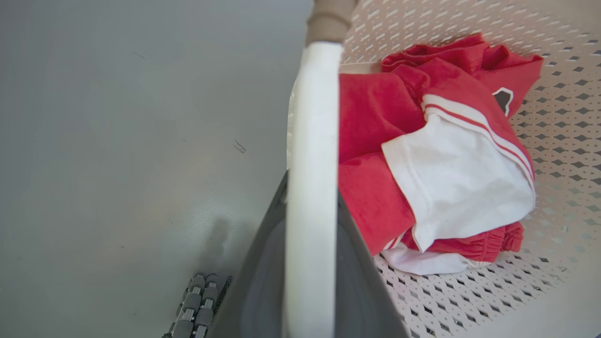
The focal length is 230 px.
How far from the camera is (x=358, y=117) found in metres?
0.152

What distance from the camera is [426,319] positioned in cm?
14.9

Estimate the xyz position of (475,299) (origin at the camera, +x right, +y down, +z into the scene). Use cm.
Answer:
(12.7, 10.0, 15.7)

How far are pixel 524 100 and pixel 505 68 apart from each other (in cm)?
6.8

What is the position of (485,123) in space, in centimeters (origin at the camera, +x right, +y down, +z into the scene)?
(12.3, -2.5, 14.6)

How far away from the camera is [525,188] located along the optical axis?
0.528ft

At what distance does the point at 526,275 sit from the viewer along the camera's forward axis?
16.7 cm

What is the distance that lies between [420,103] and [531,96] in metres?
0.139

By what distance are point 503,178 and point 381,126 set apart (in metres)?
0.097

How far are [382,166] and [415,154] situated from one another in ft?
0.072

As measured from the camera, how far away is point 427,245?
0.560 ft

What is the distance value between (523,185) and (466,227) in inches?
2.01

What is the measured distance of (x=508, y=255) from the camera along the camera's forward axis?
186mm

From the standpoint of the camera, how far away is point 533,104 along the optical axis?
0.196 metres

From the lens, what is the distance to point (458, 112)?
14.4 cm

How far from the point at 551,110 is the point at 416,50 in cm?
13.7

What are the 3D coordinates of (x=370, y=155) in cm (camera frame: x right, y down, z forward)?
(4.5, -0.3, 14.5)

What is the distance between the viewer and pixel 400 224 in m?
0.144
